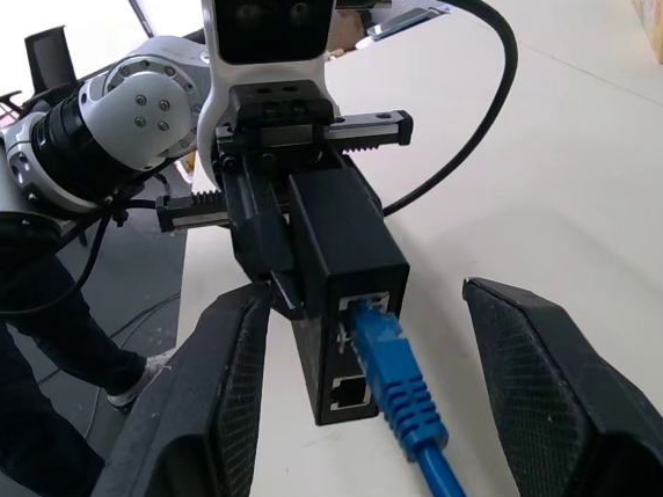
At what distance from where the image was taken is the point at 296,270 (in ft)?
0.407

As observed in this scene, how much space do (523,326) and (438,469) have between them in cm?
2.9

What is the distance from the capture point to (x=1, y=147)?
0.259m

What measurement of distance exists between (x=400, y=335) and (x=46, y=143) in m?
0.233

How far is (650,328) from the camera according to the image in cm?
22.6

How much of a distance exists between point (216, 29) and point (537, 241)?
0.229m

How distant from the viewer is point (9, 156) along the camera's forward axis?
0.248 metres

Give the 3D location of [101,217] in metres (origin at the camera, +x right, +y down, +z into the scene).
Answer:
(-0.144, -0.020, 0.282)

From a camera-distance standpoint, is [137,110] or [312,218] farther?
[137,110]

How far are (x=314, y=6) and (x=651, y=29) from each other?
0.407m

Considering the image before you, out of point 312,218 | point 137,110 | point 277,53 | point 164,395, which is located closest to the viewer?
point 164,395

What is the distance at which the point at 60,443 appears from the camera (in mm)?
903

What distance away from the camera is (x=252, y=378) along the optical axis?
2.99 inches

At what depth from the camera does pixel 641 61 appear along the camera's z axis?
40.5 centimetres

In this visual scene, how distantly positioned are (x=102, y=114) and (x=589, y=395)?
243mm

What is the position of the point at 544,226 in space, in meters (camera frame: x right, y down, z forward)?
(0.137, -0.014, 0.296)

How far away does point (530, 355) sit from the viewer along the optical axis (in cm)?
7.3

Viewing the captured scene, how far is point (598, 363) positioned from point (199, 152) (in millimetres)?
162

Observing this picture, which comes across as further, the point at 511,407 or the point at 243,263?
the point at 243,263

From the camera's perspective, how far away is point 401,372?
0.306ft

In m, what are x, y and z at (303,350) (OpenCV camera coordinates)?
(-0.008, 0.030, 0.134)

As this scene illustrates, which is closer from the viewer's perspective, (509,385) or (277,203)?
(509,385)

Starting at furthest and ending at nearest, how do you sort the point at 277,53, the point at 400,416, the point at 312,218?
the point at 277,53
the point at 312,218
the point at 400,416
